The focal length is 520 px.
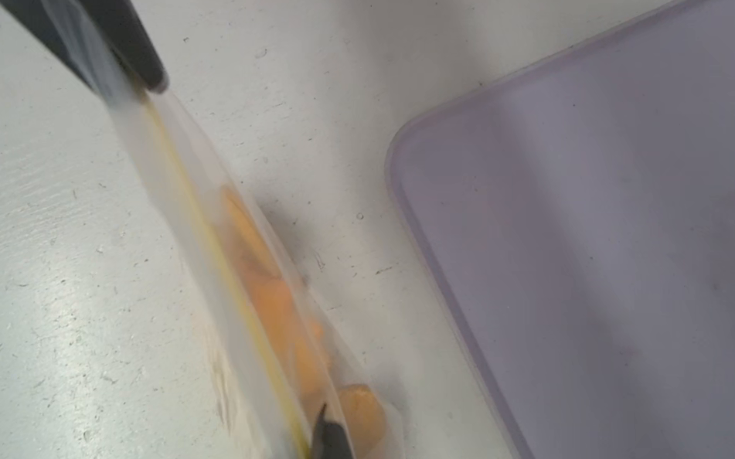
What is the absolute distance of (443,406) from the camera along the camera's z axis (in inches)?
10.94

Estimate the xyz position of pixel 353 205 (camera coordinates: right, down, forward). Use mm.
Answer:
(-9, -13, 295)

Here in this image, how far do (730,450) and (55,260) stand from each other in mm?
343

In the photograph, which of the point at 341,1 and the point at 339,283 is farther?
the point at 341,1

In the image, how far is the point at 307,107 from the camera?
306 mm

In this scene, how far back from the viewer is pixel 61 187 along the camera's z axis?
10.65 inches

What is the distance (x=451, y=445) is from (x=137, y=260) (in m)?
0.178

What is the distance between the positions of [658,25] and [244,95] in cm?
26.0

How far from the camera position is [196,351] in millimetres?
264

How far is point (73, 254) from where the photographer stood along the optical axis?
0.264 m

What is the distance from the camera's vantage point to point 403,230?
0.971ft

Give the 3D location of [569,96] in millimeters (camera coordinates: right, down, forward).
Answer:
(116, -76, 332)

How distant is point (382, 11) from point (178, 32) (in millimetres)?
132

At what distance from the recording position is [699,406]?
298 mm

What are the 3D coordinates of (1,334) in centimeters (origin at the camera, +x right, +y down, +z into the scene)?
(-19.2, 5.3, 24.9)

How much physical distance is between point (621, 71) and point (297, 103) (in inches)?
7.66

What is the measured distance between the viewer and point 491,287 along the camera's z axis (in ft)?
0.970

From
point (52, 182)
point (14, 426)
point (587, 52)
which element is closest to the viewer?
point (14, 426)

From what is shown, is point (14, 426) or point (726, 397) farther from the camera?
point (726, 397)

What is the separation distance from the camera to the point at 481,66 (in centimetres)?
33.0

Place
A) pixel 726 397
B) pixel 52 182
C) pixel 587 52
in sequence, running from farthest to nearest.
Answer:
pixel 587 52 → pixel 726 397 → pixel 52 182
